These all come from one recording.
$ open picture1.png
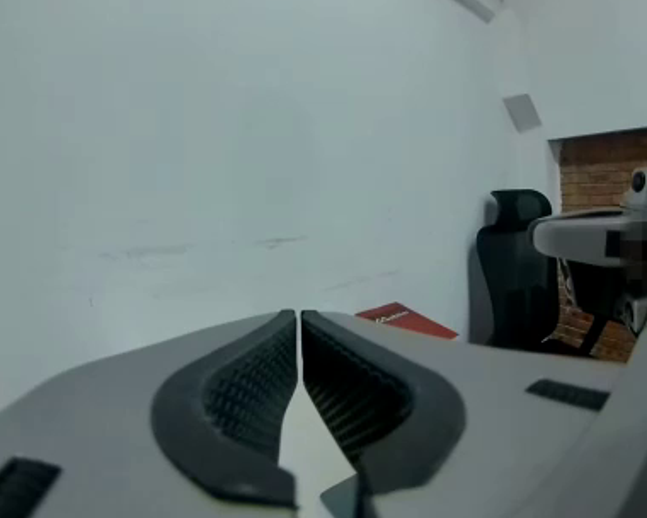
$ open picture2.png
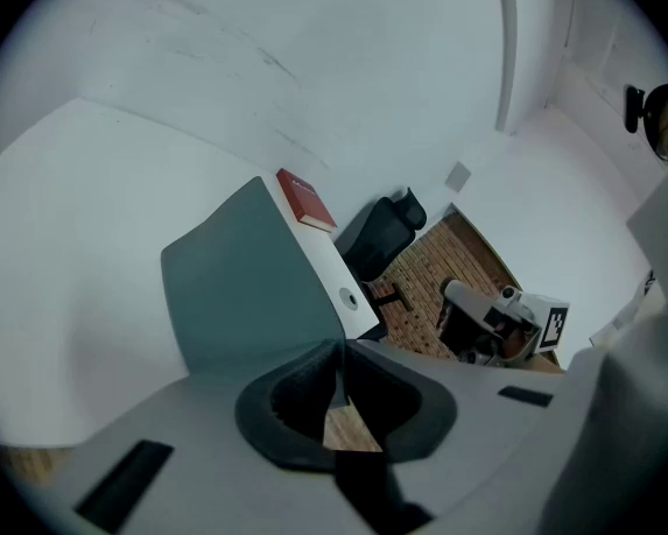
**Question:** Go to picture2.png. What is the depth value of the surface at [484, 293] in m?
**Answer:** Approximately 1.186m.

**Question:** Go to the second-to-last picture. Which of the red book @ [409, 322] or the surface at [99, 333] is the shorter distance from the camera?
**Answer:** The surface at [99, 333].

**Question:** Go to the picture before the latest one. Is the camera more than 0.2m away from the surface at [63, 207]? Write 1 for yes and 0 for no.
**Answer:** 1

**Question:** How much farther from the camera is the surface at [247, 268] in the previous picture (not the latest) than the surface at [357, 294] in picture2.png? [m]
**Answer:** 0.124m.

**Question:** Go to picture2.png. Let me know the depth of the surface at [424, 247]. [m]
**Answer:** Approximately 1.492m.

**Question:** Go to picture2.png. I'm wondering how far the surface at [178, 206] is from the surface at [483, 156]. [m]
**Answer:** Approximately 1.702m.

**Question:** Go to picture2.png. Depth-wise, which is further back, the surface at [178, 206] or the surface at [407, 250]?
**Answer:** The surface at [407, 250].

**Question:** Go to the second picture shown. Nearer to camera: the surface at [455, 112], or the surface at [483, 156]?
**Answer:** The surface at [455, 112].

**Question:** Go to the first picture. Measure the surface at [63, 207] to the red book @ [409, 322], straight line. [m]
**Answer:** Approximately 0.898m.

